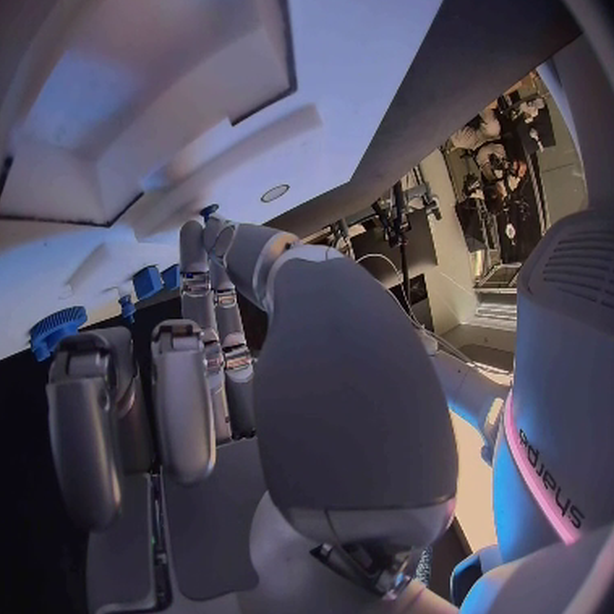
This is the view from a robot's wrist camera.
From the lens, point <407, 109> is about 13.6 centimeters away.
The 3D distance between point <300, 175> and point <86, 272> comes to 15.6 centimeters.
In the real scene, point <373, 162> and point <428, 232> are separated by 156.6 centimeters, point to point.
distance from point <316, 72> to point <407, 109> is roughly 11.7 centimeters
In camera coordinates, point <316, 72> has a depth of 6.3 centimeters.
